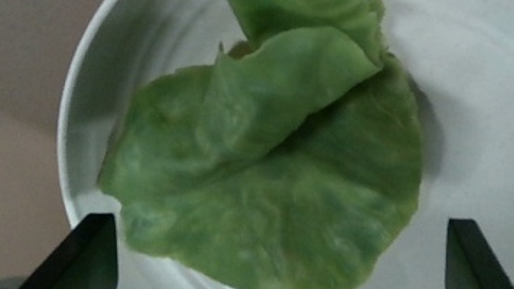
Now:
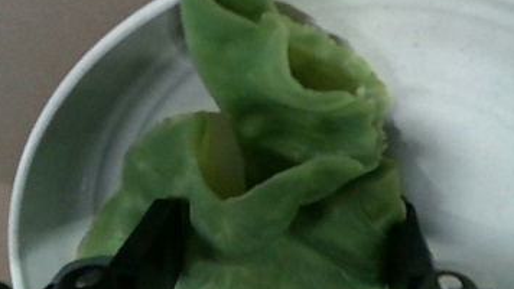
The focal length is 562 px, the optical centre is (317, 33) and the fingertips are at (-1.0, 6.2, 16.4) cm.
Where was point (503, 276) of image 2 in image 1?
[493, 183]
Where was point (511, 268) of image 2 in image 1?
[500, 175]
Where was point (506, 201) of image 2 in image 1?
[494, 112]
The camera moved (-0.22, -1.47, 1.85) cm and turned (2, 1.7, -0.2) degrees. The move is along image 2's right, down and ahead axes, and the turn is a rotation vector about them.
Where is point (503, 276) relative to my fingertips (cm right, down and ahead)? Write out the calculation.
In image 1: (493, 183)
Lens distortion: small
With the camera's turn undone = (493, 183) rotated by (-2, -1.7, 0.2) degrees = (476, 203)
Parallax in y = 203 - 276 = -73 px
Pixels from centre = 203 - 33 = 170 px
Depth = (focal length * move down - pixels from centre * move ahead) / parallax = (562 * (-1.47) - 170 * 1.85) / (-73) = (-826.14 - 314.5) / (-73) = -1140.64 / (-73) = 15.6 cm
Right of the camera = (x - centre x) * depth / focal length = (503 - 317) * 15.6 / 562 = 5.2 cm
Down from the camera = (y - centre y) * depth / focal length = (276 - 33) * 15.6 / 562 = 6.7 cm
Offset = (right, down, depth) - fingertips = (5.2, 6.7, 15.6) - (-1.0, 6.2, 16.4) = (6.2, 0.5, -0.8) cm
Between the fingers? no
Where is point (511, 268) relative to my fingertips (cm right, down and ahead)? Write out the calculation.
In image 1: (500, 175)
Lens distortion: small
With the camera's turn undone = (500, 175) rotated by (-2, -1.7, 0.2) degrees = (483, 195)
Parallax in y = 195 - 268 = -73 px
Pixels from centre = 195 - 33 = 162 px
Depth = (focal length * move down - pixels from centre * move ahead) / parallax = (562 * (-1.47) - 162 * 1.85) / (-73) = (-826.14 - 299.7) / (-73) = -1125.84 / (-73) = 15.4 cm
Right of the camera = (x - centre x) * depth / focal length = (511 - 317) * 15.4 / 562 = 5.3 cm
Down from the camera = (y - centre y) * depth / focal length = (268 - 33) * 15.4 / 562 = 6.4 cm
Offset = (right, down, depth) - fingertips = (5.3, 6.4, 15.4) - (-1.0, 6.2, 16.4) = (6.3, 0.2, -1.0) cm
Between the fingers? no
